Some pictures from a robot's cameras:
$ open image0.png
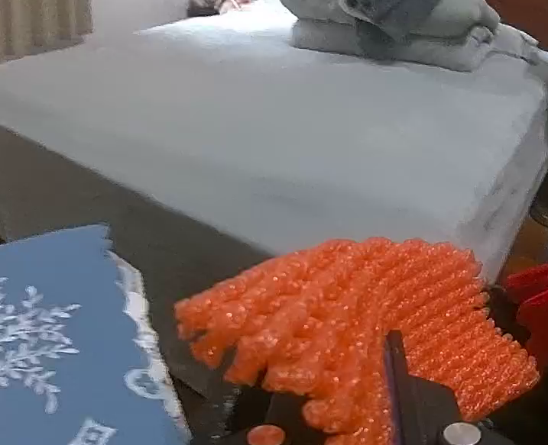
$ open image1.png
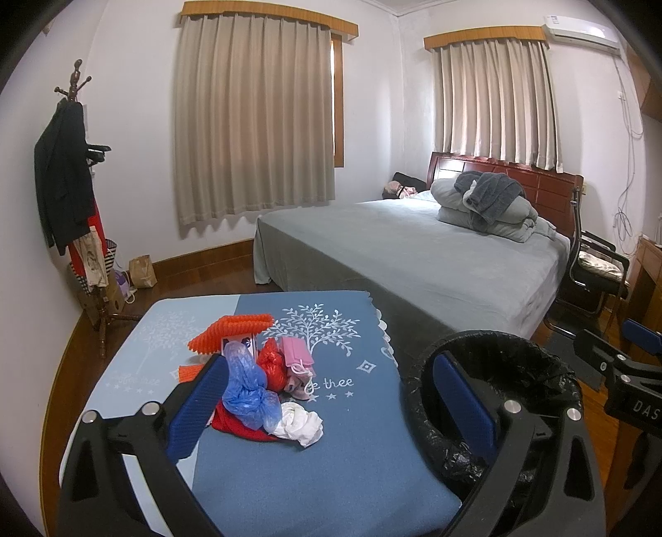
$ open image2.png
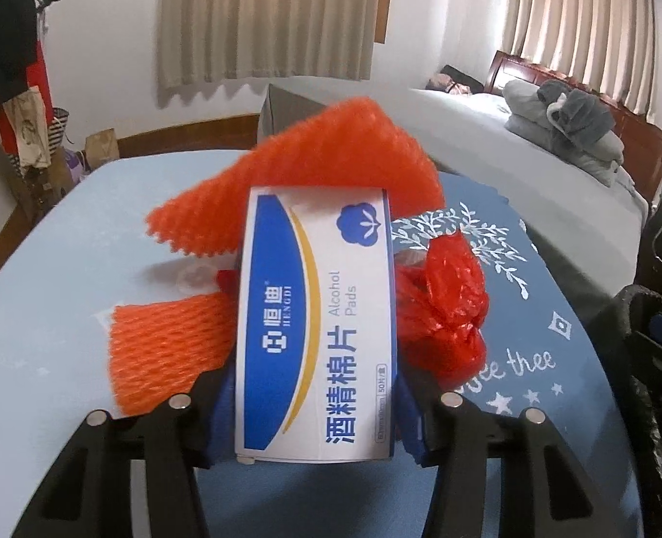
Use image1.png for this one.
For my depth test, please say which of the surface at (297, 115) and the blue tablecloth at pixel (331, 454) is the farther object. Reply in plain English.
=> Between the surface at (297, 115) and the blue tablecloth at pixel (331, 454), the more distant from the lens is the surface at (297, 115).
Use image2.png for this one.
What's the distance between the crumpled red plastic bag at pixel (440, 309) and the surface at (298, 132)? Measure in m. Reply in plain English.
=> The surface at (298, 132) lies at a distance from the crumpled red plastic bag at pixel (440, 309) of about 0.09 meters.
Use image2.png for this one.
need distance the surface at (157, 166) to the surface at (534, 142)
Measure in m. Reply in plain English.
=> The estimated distance from the surface at (534, 142) to the surface at (157, 166) is 1.64 meters.
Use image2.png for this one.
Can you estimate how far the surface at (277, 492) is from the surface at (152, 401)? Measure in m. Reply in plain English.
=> Taking depth into account, the surface at (152, 401) and the surface at (277, 492) are 0.07 meters apart.
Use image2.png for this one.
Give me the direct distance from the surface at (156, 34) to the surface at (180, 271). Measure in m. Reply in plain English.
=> The direct distance between the surface at (156, 34) and the surface at (180, 271) works out to 1.91 meters.
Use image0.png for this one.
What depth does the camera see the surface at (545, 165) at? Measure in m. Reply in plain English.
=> The scene depth at the surface at (545, 165) is 1.39 meters.
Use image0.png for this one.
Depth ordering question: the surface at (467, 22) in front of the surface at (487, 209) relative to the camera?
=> No
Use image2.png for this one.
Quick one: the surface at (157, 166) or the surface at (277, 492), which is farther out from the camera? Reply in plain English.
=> Of the surface at (277, 492) and the surface at (157, 166), the one with the larger depth is the surface at (157, 166).
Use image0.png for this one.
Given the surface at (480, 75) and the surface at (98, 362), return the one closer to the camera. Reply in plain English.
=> Between the surface at (480, 75) and the surface at (98, 362), the lens is nearest to the surface at (98, 362).
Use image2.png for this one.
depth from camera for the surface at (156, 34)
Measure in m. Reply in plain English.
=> Along the camera's viewing axis, the surface at (156, 34) is 1.11 meters out.
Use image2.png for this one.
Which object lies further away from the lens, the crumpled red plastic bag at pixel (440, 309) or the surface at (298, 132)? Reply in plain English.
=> Comparing the surface at (298, 132) and the crumpled red plastic bag at pixel (440, 309), the more distant object is the crumpled red plastic bag at pixel (440, 309).
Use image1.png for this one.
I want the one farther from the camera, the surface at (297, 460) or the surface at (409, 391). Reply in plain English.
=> Of the surface at (297, 460) and the surface at (409, 391), the one with the larger depth is the surface at (409, 391).
